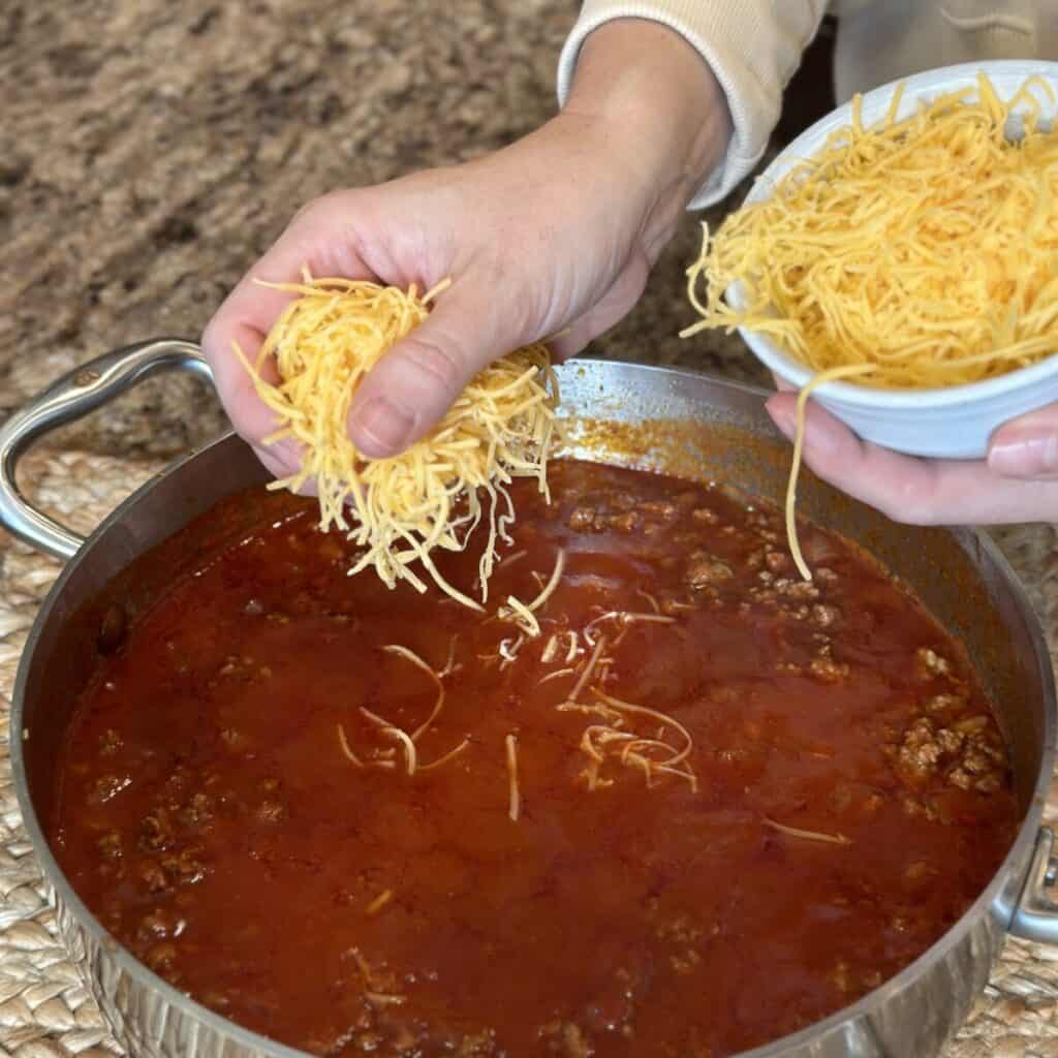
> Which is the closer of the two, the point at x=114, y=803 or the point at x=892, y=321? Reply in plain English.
The point at x=892, y=321 is nearer the lens.
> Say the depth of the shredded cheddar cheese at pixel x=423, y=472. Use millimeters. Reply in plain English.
I'd estimate 565 millimetres.
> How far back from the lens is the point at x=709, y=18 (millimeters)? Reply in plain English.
630 millimetres.
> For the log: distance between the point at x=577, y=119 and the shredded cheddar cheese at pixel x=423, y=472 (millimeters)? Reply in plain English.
Best guess: 119 millimetres.
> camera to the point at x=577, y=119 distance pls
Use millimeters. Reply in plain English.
611 millimetres.
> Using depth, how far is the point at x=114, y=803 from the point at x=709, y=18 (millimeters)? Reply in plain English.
I'd say 283 millimetres.
